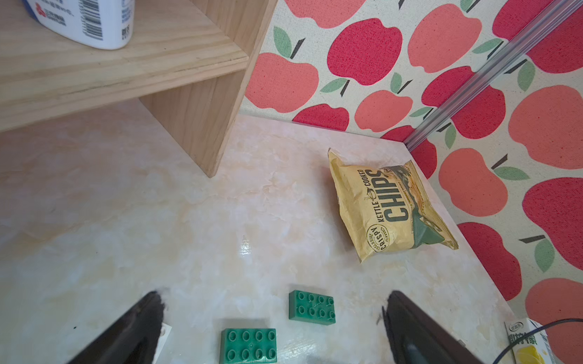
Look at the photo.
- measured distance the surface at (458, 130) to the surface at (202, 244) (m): 0.77
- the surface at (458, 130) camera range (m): 0.73
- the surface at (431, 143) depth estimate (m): 0.80
